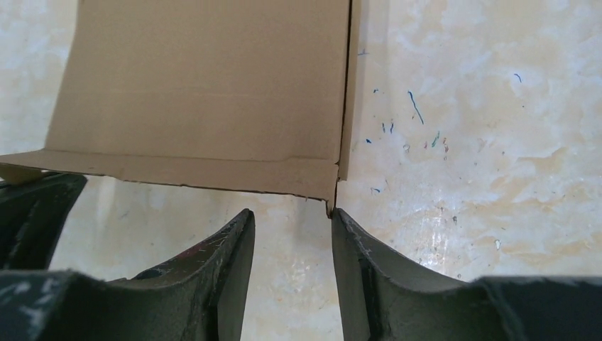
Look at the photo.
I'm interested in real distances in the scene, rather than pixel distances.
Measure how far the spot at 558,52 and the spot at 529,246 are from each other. 125 mm
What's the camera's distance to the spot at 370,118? 213 mm
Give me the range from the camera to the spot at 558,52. 193 mm
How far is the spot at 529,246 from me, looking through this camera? 193 mm
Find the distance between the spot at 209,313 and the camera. 71 mm
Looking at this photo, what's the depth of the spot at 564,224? 190 mm
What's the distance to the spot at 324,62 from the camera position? 196 mm
